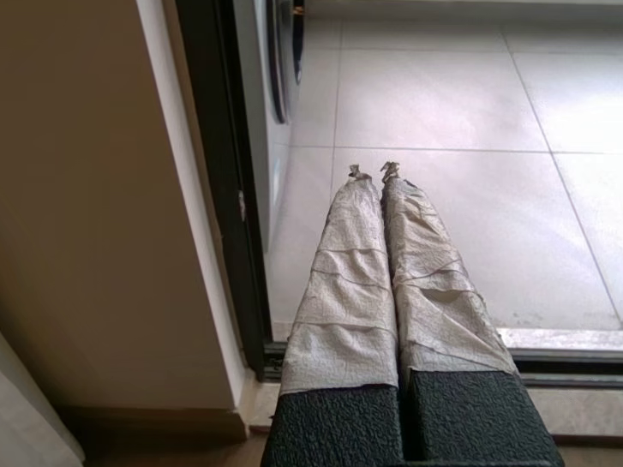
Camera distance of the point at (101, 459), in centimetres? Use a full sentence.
From the lens, the point at (101, 459) is about 120.3 centimetres away.
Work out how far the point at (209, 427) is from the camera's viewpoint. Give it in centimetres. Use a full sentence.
From the lens, the point at (209, 427) is about 117.3 centimetres away.
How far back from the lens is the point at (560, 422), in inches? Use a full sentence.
The point at (560, 422) is at a depth of 42.1 inches.
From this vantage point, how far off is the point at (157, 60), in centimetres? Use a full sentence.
Along the camera's viewing axis, the point at (157, 60) is 59.8 centimetres out.
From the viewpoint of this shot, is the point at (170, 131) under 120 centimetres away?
yes
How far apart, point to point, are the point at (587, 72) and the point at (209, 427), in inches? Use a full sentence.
The distance from the point at (587, 72) to the point at (209, 427) is 68.9 inches.
